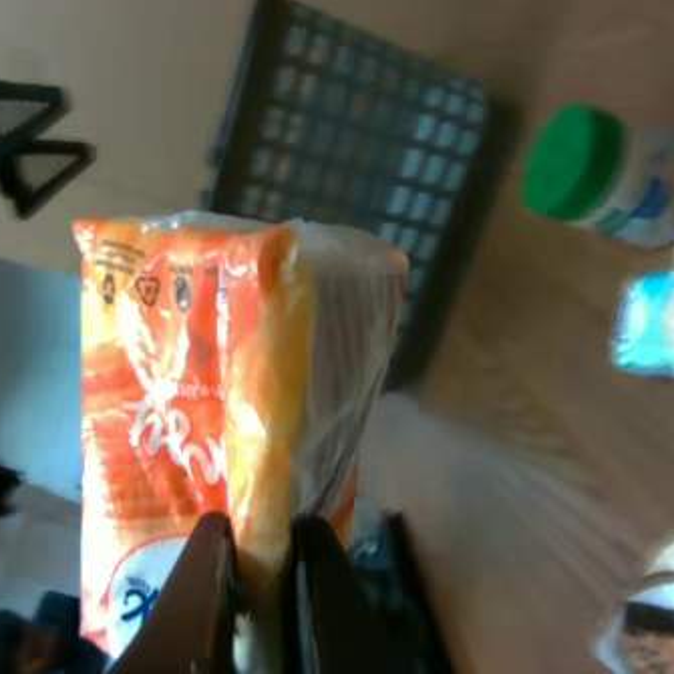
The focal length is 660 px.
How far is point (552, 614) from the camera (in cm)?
39.2
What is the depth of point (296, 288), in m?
0.09
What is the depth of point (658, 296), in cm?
33.4
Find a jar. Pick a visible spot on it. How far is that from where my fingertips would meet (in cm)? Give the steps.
Where the fingertips would meet: pixel (282, 549), depth ≈ 9.5 cm
Jar: pixel (614, 178), depth ≈ 35.1 cm
Ahead = object depth - fingertip depth = 35.1 - 9.5 = 25.6 cm
Right of the fingertips ≈ 17.9 cm
Down from the fingertips ≈ -10.6 cm
Distance = √(ahead² + right² + down²) = √(25.6² + 17.9² + (-10.6)²) = 33.0 cm
